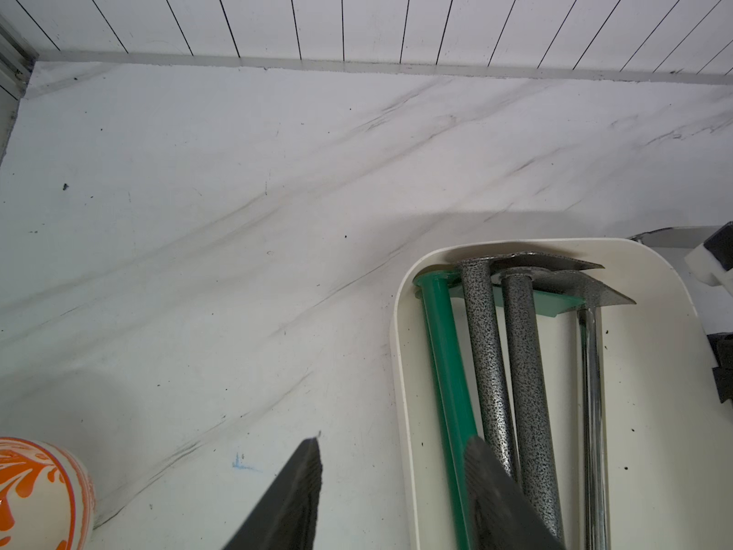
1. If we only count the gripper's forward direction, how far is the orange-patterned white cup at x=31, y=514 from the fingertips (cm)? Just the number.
4.2
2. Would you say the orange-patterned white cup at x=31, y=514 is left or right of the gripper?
left
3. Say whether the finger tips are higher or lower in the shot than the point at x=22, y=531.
higher
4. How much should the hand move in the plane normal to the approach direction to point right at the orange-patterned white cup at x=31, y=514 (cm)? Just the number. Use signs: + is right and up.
(-20.7, -11.3)
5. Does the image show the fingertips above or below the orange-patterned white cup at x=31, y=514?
above
